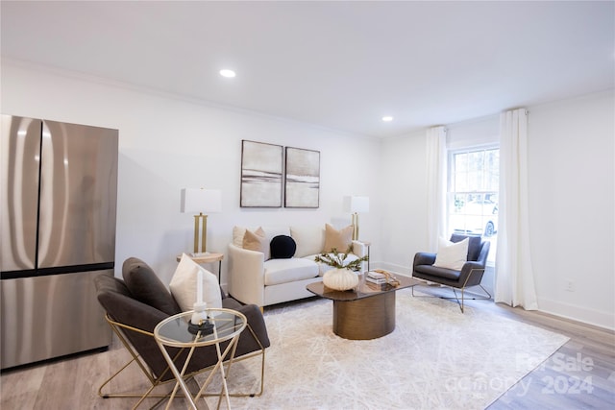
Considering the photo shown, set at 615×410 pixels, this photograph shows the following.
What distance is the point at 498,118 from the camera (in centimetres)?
438

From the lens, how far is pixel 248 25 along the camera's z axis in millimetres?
2293

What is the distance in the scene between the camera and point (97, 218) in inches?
103

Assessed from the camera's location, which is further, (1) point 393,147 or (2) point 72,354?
(1) point 393,147

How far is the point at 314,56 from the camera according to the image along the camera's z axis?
2.73 meters

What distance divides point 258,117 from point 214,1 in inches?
97.1

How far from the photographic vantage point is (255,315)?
2000mm

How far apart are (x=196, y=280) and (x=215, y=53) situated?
2.03 meters

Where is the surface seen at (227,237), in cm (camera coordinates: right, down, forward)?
(-113, 46, 421)

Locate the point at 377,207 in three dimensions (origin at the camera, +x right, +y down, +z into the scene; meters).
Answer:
(1.43, 0.06, 6.10)

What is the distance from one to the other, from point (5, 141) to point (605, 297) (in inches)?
236

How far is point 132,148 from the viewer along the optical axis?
350 centimetres

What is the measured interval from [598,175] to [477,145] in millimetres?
1507

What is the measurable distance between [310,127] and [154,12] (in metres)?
3.14

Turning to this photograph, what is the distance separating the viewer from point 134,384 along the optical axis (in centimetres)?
218

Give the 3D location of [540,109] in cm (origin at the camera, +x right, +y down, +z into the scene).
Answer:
(308, -126, 394)

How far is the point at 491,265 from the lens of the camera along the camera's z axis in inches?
176

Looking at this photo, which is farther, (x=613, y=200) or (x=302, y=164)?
(x=302, y=164)

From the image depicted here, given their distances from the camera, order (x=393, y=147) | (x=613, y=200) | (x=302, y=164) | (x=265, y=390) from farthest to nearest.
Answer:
1. (x=393, y=147)
2. (x=302, y=164)
3. (x=613, y=200)
4. (x=265, y=390)

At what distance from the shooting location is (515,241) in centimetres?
402

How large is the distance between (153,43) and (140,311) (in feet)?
7.30

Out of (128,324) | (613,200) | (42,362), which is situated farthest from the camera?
(613,200)

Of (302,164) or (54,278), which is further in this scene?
(302,164)
